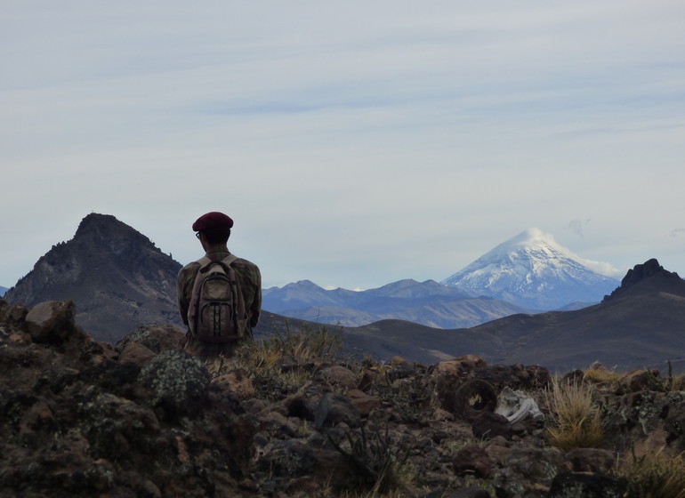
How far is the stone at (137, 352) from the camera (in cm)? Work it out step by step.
Edges: (120, 350), (155, 355)
Physical size ≈ 30.4 cm
Size in the image = √((155 − 120)² + (355 − 350)²) = 35 px
Focal length ≈ 980 px
Depth = focal length × physical size / size in the image = 980 × 30.4 / 35 = 851.2 cm
